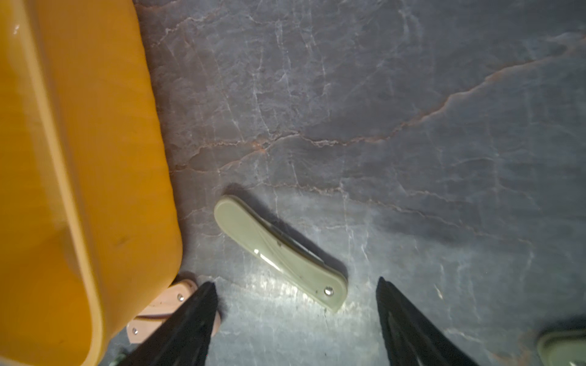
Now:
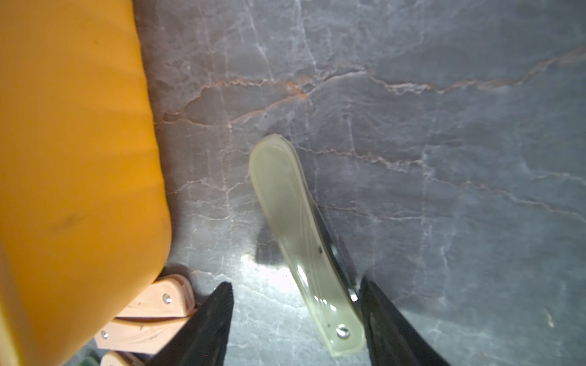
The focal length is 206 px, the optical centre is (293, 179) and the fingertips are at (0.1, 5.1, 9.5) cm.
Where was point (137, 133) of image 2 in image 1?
[159, 181]
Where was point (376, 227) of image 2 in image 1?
[318, 234]
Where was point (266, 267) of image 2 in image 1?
[249, 269]
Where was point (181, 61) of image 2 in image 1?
[185, 131]
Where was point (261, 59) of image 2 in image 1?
[235, 129]
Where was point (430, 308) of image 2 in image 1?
[361, 291]
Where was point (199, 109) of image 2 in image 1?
[198, 161]
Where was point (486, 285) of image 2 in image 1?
[394, 270]
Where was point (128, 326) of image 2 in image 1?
[152, 322]
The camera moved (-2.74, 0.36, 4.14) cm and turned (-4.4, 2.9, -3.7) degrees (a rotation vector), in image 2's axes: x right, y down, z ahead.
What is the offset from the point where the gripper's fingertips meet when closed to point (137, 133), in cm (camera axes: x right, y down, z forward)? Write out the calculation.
Same point in image 1: (159, 181)
Lens distortion: small, but non-square pixels can throw off triangulation
Estimated depth ≈ 8.8 cm
Right of the camera ≈ -6.7 cm
Down from the camera ≈ -1.8 cm
Offset = (right, down, depth) - fingertips = (-6.7, -1.8, 8.8) - (0.1, 5.1, 9.5) = (-6.8, -6.9, -0.7) cm
Between the fingers? no
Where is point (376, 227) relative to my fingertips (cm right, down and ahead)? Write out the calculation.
Same point in image 1: (318, 234)
Lens distortion: small
With the camera's turn undone = (318, 234) rotated by (4.4, -2.9, 3.7) degrees = (304, 218)
Disparity in x = 304 - 376 = -72 px
Pixels from centre = 304 - 293 = 11 px
Depth = (focal length · move right - pixels from centre · move ahead) / disparity = (206 · (-2.74) - 11 · 4.14) / (-72) = (-564.44 - 45.54) / (-72) = -609.98 / (-72) = 8.5 cm
Right of the camera = (x - centre x) · depth / focal length = (376 - 293) · 8.5 / 206 = 3.4 cm
Down from the camera = (y - centre y) · depth / focal length = (227 - 179) · 8.5 / 206 = 2.0 cm
Offset = (right, down, depth) - fingertips = (3.4, 2.0, 8.5) - (0.1, 5.1, 9.5) = (3.3, -3.1, -1.0) cm
Between the fingers? no
